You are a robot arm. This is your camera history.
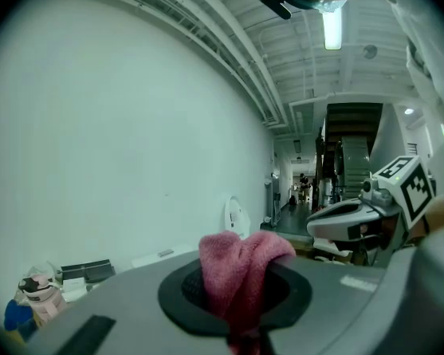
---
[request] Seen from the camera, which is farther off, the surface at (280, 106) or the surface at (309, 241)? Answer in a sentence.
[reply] Seen from the camera, of the surface at (280, 106) and the surface at (309, 241) the further one is the surface at (280, 106).
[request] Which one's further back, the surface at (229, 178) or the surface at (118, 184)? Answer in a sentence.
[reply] Looking at the surface at (229, 178) and the surface at (118, 184), the one further back is the surface at (229, 178).
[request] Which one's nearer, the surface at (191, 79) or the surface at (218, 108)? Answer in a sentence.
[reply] In the comparison between the surface at (191, 79) and the surface at (218, 108), the closer to the camera is the surface at (191, 79).
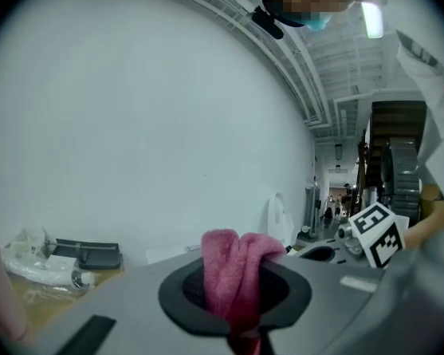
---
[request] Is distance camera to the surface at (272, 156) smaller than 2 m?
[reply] Yep.
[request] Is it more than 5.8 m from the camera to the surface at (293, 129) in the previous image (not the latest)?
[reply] Nope.
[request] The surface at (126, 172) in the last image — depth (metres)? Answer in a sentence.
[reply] The distance from the camera to the surface at (126, 172) in the last image comes out to 0.43 m.
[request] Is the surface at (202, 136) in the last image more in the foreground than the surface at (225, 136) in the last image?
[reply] Yep.
